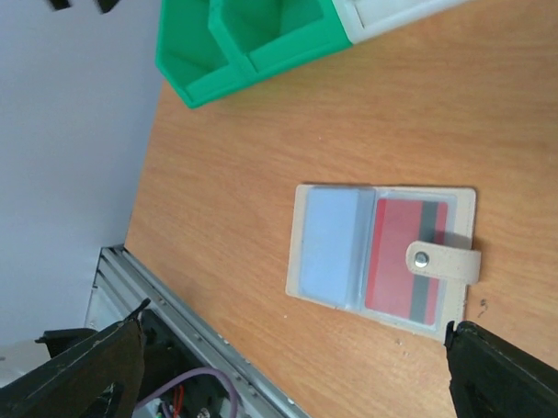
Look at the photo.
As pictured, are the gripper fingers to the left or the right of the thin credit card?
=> left
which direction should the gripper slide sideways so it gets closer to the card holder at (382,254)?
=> right
